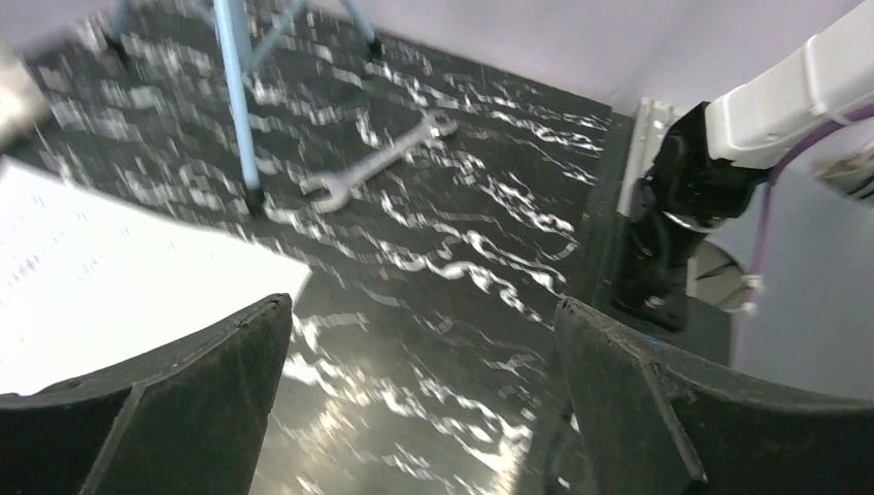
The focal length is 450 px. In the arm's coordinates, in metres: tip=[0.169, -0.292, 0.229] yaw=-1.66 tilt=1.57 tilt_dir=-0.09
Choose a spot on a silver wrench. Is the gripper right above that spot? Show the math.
Silver wrench: pixel (438, 126)
Going straight down, the gripper lands at: (391, 468)
Error right in the image ~ 0.038 m
Error up in the image ~ 0.386 m
Image right, in the arm's axes = (cos(yaw), sin(yaw)) = (cos(-1.66), sin(-1.66)) = (-0.089, -0.996)
Image up, in the arm's axes = (-sin(yaw), cos(yaw)) = (0.996, -0.089)
Move = error right * image right + error up * image up = 0.038 * (-0.089, -0.996) + 0.386 * (0.996, -0.089) = (0.381, -0.072) m
Goal = tip + move = (0.169, -0.292) + (0.381, -0.072) = (0.550, -0.364) m
Length of the move = sqrt(0.381**2 + (-0.072)**2) = 0.388 m
Lined up (within 0.02 m)? 0.388 >= 0.02, so no
